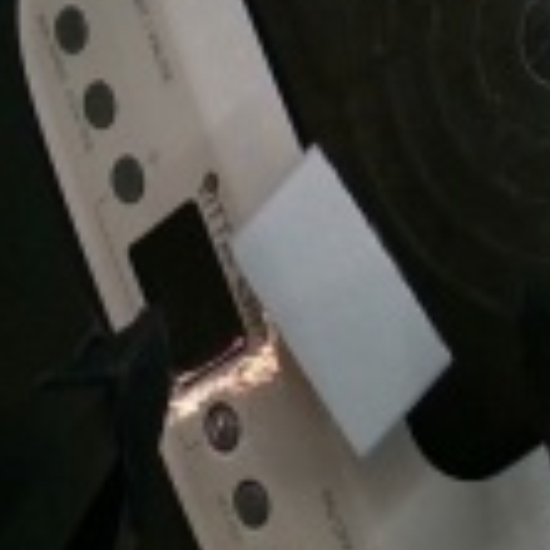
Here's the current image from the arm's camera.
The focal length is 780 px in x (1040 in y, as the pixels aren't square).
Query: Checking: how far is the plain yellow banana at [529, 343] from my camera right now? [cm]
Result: plain yellow banana not found
